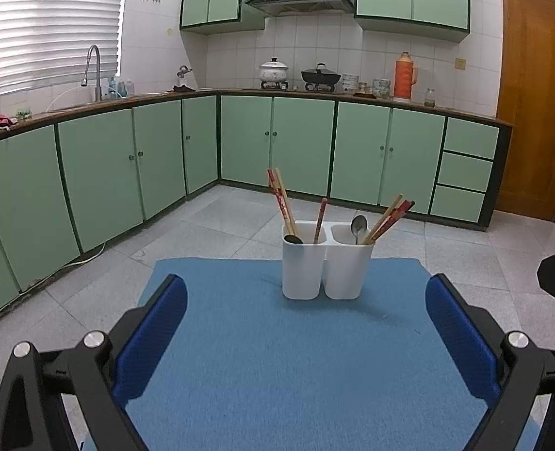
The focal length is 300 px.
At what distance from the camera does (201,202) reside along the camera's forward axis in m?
2.159

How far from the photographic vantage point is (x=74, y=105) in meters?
1.482

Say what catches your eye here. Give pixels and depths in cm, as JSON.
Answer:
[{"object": "blue mat", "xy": [294, 364], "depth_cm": 39.2}, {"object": "white two-compartment utensil holder", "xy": [331, 268], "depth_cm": 48.9}, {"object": "dark spoon", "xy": [293, 239], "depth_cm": 46.6}, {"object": "metal spoon", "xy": [358, 228], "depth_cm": 50.8}]

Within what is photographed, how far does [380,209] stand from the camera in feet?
6.576

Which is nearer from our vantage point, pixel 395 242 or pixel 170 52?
pixel 395 242

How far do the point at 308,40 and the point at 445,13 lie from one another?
1200mm

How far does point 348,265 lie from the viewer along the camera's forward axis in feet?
1.564

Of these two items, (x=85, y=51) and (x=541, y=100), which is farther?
(x=541, y=100)

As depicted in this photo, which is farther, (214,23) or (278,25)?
(278,25)

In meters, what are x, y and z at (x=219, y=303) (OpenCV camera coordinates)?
(-0.102, 0.137, 0.504)

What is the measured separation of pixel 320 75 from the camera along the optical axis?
1930 mm

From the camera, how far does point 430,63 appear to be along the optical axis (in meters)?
1.861

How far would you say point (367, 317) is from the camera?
474 mm

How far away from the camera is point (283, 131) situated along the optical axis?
2062 millimetres

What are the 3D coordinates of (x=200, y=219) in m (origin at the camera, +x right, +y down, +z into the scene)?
(-0.507, -0.036, 1.913)

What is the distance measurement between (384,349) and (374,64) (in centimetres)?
229.4

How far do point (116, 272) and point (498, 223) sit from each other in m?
2.613

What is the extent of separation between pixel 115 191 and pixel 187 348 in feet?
4.436
